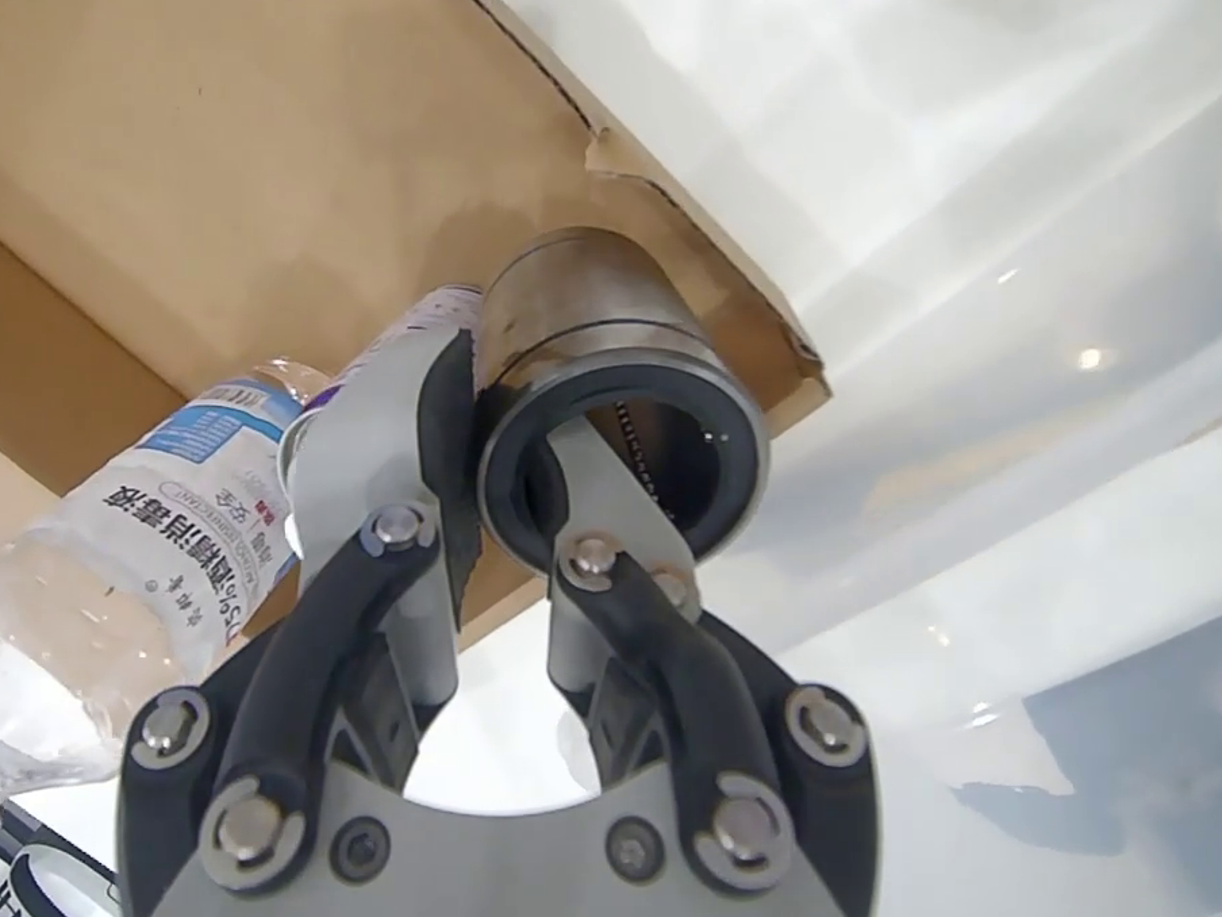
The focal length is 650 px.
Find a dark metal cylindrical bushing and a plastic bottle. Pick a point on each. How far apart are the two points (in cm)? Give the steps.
Dark metal cylindrical bushing: pixel (587, 329), depth ~ 12.2 cm
Plastic bottle: pixel (118, 597), depth ~ 15.4 cm
Difference across the image ~ 12.6 cm
Depth difference = 15.4 - 12.2 = 3.2 cm
Straight-line distance = sqrt(difference across the image**2 + depth difference**2) = sqrt(12.6**2 + 3.2**2) = 13.0 cm
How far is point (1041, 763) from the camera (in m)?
0.243
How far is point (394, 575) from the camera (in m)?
0.089
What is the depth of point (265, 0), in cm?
19.7
